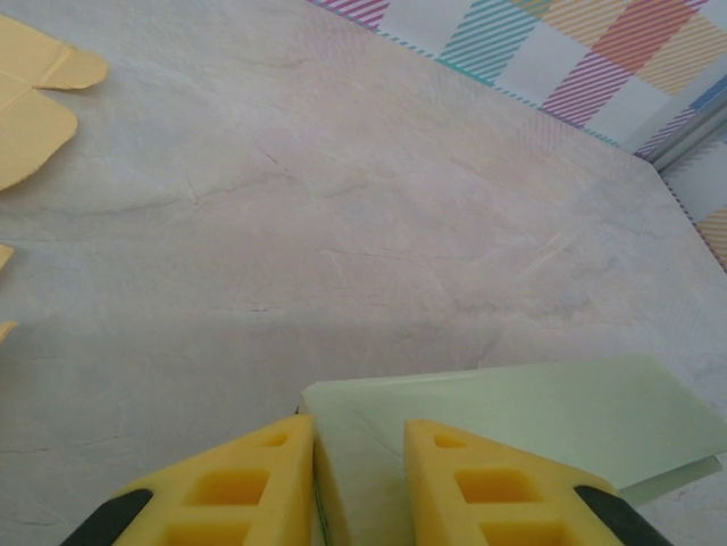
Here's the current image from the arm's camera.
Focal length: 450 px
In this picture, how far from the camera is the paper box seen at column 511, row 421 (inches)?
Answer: about 4.5 inches
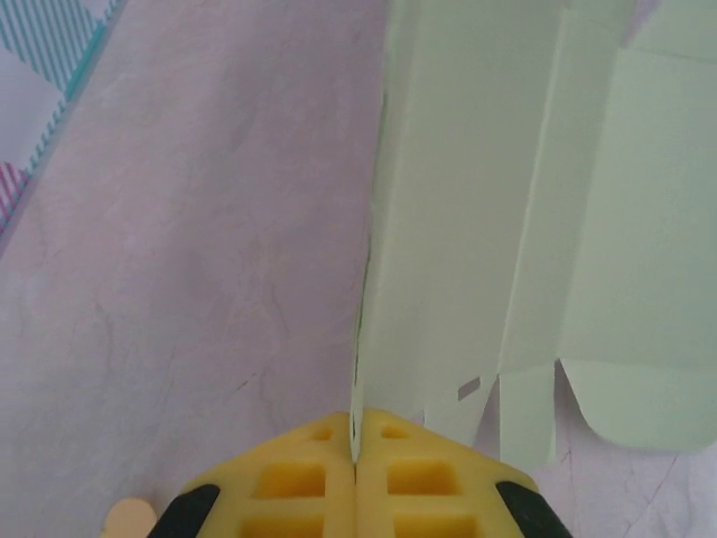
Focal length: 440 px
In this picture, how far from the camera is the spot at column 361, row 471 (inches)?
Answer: about 2.6 inches
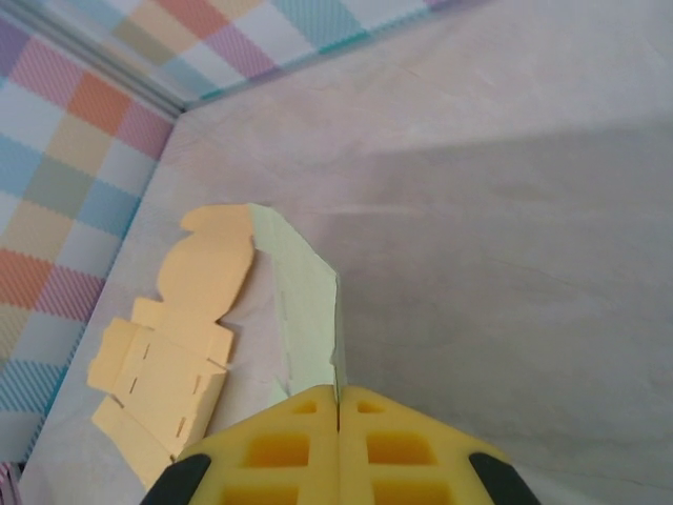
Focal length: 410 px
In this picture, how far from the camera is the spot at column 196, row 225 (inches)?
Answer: about 22.6 inches
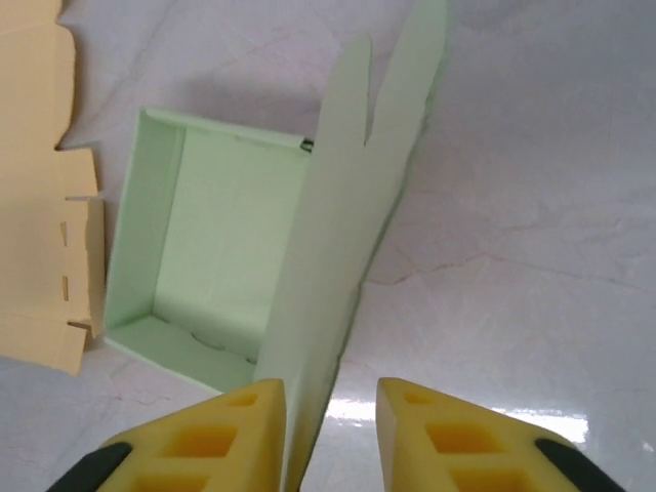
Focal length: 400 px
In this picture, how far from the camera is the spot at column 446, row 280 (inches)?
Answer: about 8.6 inches
